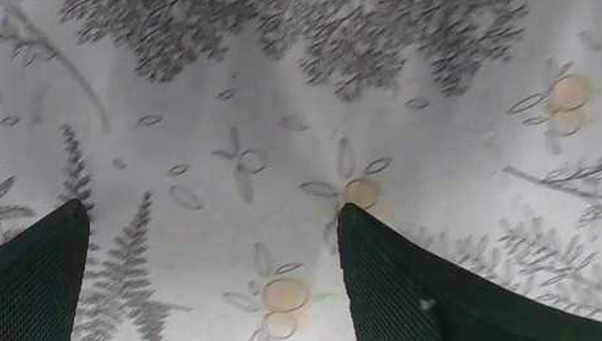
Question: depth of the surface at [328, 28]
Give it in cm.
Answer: 14.2 centimeters.

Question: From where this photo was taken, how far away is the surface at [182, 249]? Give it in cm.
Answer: 15.4 centimeters.

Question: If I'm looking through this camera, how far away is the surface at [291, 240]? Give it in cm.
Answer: 15.8 centimeters.

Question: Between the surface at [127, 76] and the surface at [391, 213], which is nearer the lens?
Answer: The surface at [127, 76].

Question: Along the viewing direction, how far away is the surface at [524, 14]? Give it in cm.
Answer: 14.8 centimeters.

